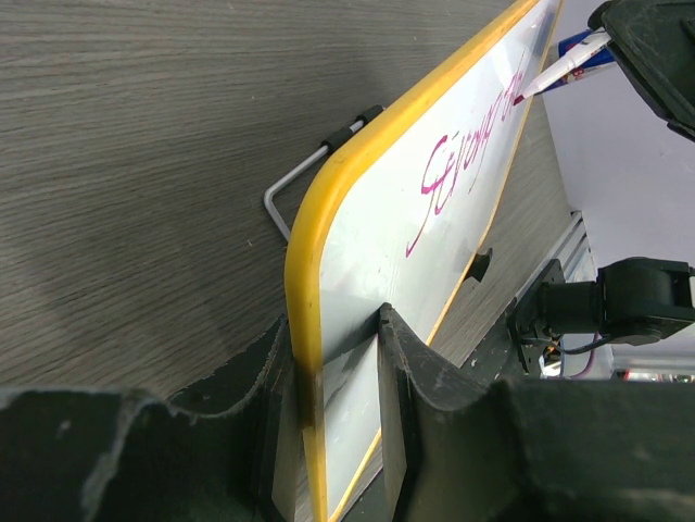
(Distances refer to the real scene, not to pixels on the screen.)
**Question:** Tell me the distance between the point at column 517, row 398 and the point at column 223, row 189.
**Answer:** Approx. 210mm

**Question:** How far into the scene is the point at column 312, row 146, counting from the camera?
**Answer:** Approx. 276mm

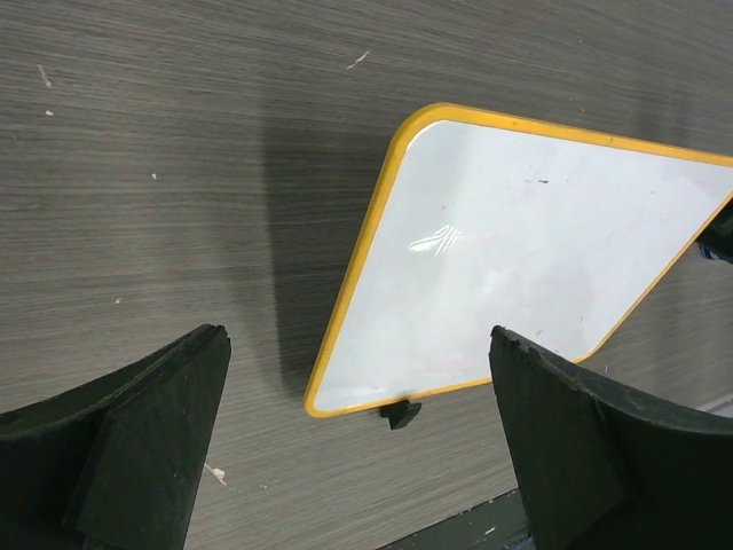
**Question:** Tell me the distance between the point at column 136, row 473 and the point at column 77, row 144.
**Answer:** Approx. 208mm

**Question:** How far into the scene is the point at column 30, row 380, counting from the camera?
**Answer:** Approx. 230mm

